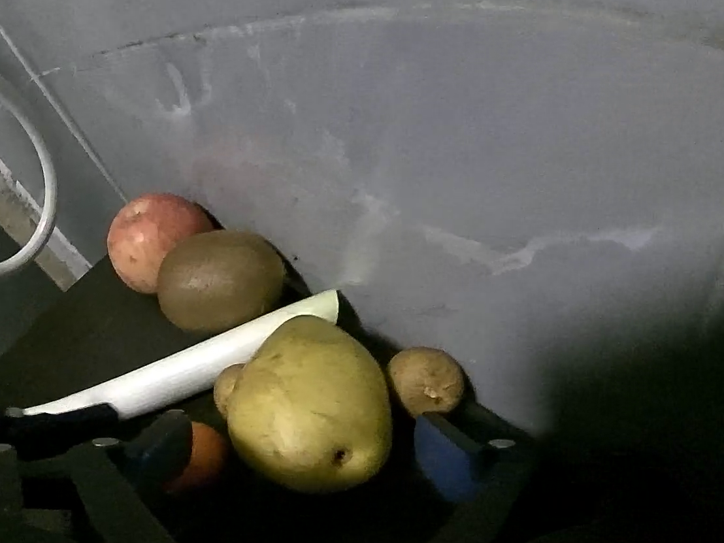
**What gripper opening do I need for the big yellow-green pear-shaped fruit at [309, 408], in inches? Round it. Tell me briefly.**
I'd estimate 2 in.

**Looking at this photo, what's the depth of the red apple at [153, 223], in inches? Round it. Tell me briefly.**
That's 10 in.

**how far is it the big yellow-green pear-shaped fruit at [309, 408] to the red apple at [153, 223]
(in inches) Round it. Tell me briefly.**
Close to 7 in.

